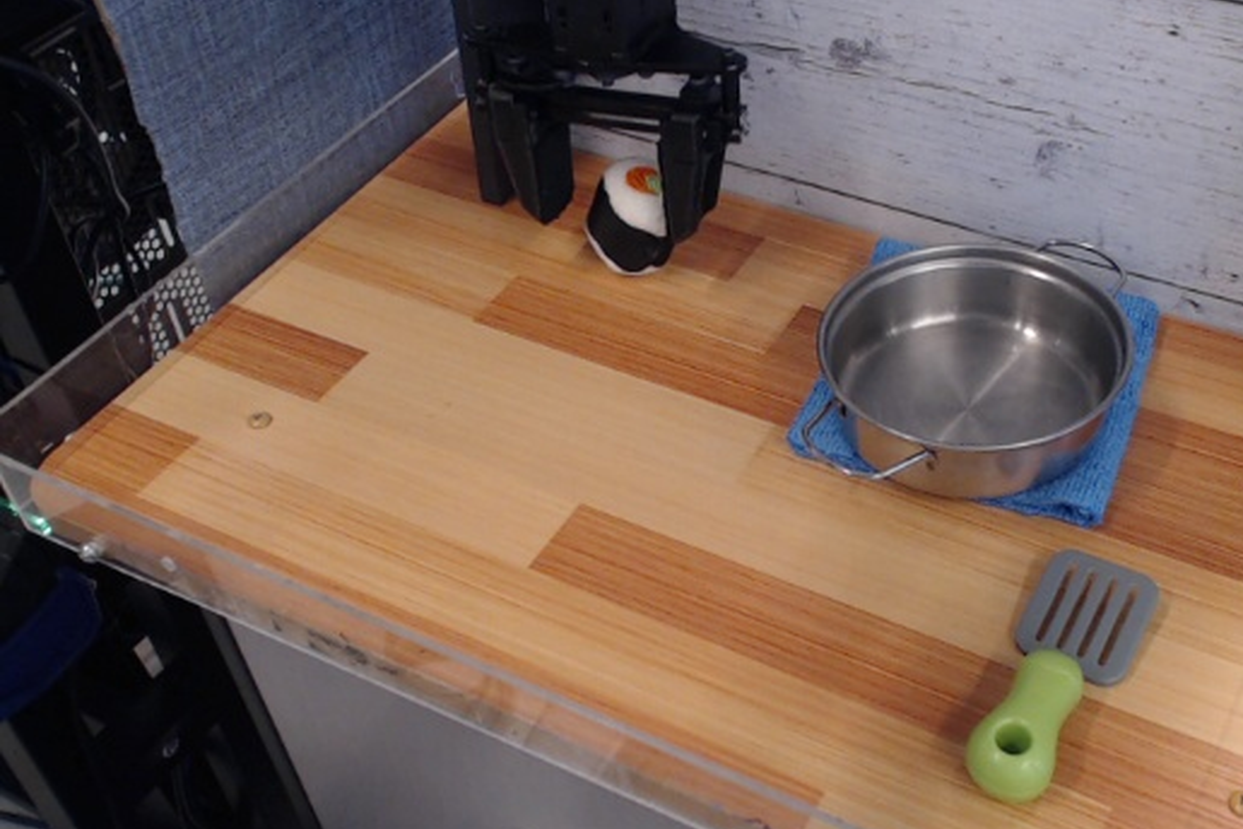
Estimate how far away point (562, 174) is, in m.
0.55
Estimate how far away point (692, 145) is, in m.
0.49
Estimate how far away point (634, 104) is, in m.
0.50
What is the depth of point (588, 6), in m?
0.48
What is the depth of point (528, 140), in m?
0.52
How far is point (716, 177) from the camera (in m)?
0.53
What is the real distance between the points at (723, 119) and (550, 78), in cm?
7.2
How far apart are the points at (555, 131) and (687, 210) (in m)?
0.06
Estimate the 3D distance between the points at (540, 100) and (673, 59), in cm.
5.5
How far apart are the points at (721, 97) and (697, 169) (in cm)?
2.6
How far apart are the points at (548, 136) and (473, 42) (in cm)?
4.4
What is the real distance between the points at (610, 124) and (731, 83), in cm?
4.9
